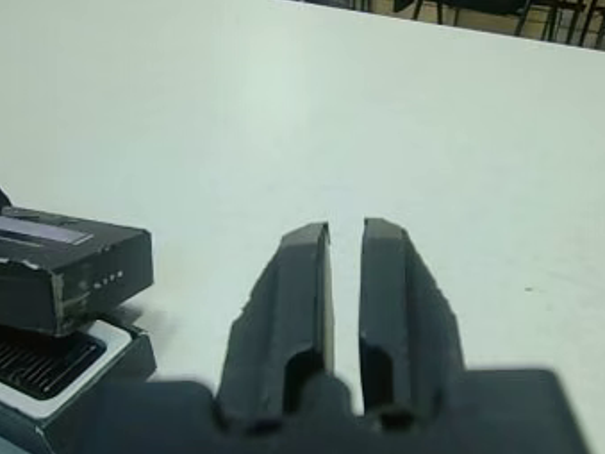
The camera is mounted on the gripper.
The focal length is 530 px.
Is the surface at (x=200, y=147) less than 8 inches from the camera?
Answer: No.
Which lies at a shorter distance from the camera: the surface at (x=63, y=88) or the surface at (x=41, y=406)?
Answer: surface at (x=41, y=406)
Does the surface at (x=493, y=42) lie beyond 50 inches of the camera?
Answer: No.
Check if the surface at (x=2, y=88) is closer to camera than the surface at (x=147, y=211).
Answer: No.
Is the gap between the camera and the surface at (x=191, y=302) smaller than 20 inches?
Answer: Yes.
